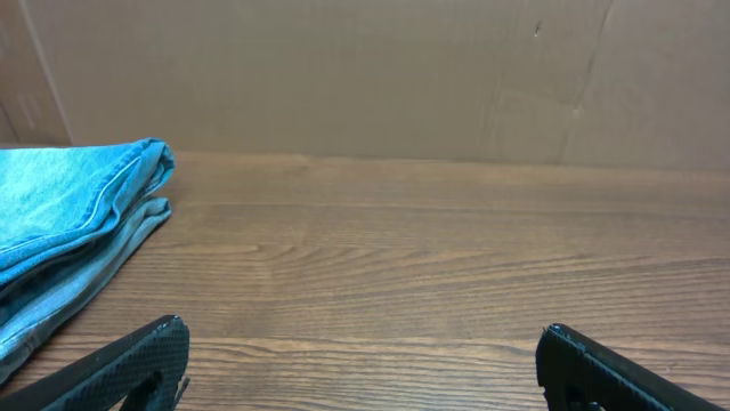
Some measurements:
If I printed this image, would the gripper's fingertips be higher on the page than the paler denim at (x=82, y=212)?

no

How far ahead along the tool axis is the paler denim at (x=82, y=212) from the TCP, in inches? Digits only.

8.2

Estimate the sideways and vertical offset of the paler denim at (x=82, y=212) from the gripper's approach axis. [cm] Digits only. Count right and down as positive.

-24.3, 7.1

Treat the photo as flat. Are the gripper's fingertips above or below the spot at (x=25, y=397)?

above

